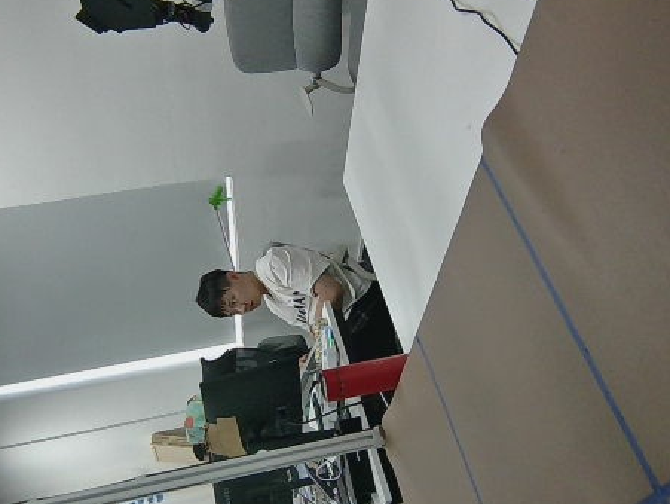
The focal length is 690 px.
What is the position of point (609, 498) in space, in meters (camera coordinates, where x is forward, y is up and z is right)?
(0.647, -0.234, 0.260)

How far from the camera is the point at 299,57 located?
2.69 m

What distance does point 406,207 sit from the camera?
1382 millimetres

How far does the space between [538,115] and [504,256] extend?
6.93 inches

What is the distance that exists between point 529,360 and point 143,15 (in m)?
0.89

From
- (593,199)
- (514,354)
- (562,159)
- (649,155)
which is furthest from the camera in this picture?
(514,354)

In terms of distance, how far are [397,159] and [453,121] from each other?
0.29 m

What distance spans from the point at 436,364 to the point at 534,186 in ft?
1.42

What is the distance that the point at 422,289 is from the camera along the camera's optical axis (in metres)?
1.36

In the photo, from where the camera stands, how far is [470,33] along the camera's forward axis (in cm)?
101.2

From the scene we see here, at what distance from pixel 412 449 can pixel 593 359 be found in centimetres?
66.4

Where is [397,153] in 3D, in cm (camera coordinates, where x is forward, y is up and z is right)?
(138.5, 19.5, 12.4)

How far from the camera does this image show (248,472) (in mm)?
1341

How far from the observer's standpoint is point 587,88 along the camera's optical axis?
590 millimetres

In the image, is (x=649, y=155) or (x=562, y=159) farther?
(x=562, y=159)

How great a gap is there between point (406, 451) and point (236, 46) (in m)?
1.84

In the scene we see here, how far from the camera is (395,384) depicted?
131.9 cm

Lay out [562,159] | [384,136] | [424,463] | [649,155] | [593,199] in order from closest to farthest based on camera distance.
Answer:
1. [649,155]
2. [593,199]
3. [562,159]
4. [424,463]
5. [384,136]

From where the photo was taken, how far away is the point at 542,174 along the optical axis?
2.217 ft

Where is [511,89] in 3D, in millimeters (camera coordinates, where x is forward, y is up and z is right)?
(709, 164, 179)

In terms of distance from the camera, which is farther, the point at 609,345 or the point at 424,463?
the point at 424,463

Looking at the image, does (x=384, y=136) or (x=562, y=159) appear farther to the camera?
(x=384, y=136)

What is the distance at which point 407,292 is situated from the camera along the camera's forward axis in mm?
1455
